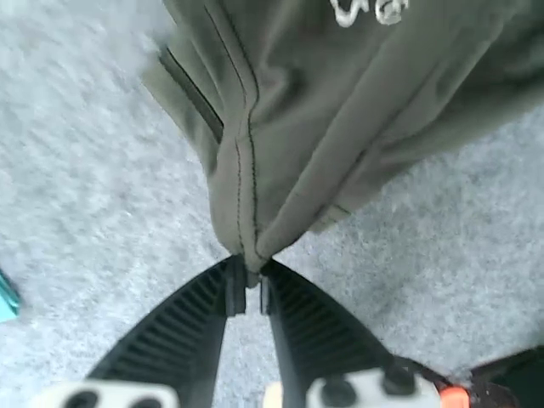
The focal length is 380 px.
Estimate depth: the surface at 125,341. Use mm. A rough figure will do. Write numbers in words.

eighty-nine millimetres

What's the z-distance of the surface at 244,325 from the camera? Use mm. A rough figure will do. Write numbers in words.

two hundred thirty-seven millimetres

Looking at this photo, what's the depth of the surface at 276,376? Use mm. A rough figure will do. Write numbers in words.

two hundred forty-seven millimetres

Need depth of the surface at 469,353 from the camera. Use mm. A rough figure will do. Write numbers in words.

two hundred fifty-one millimetres

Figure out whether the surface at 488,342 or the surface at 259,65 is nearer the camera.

the surface at 259,65

